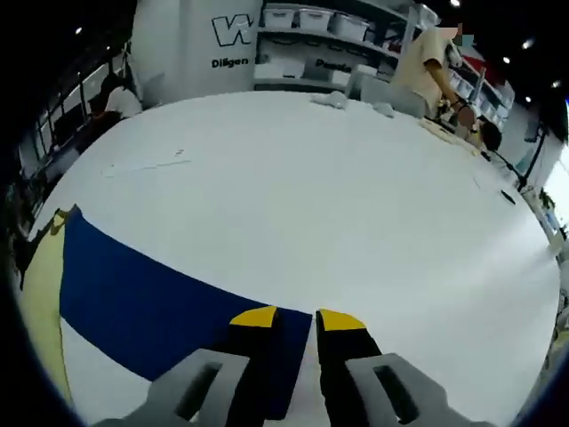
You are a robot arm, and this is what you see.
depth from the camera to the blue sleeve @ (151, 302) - 5 in
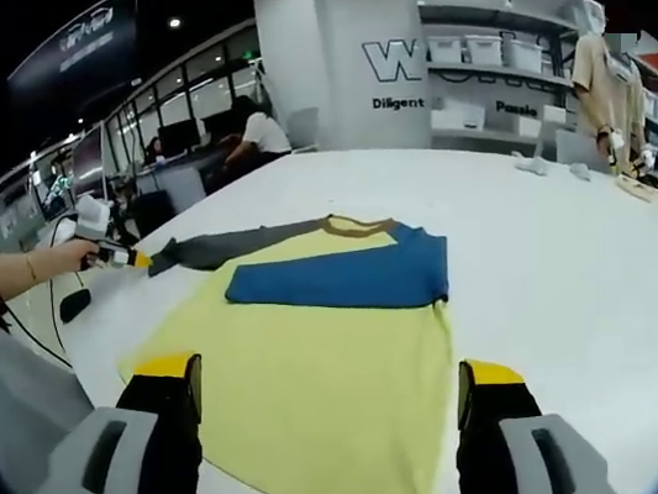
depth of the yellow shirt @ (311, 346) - 10 in
